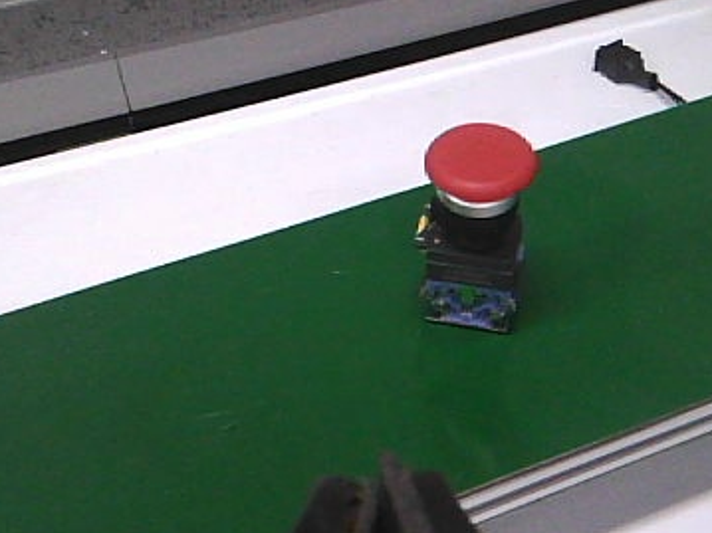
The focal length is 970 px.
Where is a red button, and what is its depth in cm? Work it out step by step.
Location: (478, 161)
Edge pixels: (425, 163), (538, 163)
Apparent size = 538 − 425 = 113 px
Physical size ≈ 3.6 cm
Distance = focal length × physical size / apparent size = 970 × 3.6 / 113 = 30.9 cm
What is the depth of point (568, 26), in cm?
62.7
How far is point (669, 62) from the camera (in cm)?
59.9
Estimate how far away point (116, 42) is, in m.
0.525
